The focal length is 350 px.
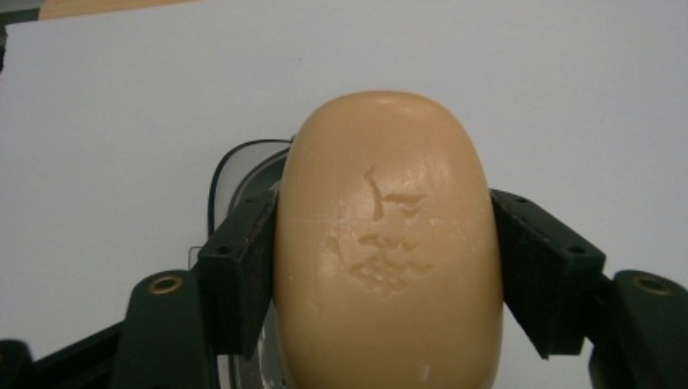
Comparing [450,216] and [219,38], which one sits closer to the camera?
[450,216]

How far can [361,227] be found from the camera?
76 mm

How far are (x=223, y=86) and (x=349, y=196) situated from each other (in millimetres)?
194

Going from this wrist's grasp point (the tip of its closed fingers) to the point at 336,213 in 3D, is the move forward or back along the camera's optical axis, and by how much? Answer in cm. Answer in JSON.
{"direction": "back", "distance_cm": 3.5}

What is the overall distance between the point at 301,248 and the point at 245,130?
161 mm

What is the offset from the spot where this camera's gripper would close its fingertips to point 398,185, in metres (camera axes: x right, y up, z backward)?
(0.003, 0.010, 0.034)

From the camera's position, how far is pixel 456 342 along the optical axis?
0.234ft

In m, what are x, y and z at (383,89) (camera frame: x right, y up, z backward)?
(0.027, 0.072, -0.240)

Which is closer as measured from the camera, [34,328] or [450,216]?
[450,216]

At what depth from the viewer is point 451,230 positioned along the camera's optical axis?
7.7cm

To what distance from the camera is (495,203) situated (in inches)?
3.51

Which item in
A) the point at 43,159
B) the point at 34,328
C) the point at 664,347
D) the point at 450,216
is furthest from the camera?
the point at 43,159

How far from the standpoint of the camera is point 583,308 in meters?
0.067

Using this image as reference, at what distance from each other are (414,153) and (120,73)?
0.801 ft

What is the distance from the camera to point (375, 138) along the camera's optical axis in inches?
3.31

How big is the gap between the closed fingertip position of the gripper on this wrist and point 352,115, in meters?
0.038

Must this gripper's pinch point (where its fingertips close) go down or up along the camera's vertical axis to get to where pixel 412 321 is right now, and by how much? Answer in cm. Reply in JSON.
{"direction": "down", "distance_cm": 1.8}

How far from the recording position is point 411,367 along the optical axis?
0.228 feet

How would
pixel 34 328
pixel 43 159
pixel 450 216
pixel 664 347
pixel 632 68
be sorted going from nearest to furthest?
pixel 664 347, pixel 450 216, pixel 34 328, pixel 43 159, pixel 632 68

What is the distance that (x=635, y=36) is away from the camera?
0.275 m

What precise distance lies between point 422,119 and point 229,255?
5.5 centimetres

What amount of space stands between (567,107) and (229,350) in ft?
0.846

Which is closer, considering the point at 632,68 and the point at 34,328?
the point at 34,328

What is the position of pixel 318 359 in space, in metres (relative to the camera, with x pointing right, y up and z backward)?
(-0.005, -0.033, -0.071)

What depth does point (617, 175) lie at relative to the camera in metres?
0.211

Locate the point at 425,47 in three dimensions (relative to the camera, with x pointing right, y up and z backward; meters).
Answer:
(0.061, 0.110, -0.262)

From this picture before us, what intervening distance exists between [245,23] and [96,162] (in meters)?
0.148
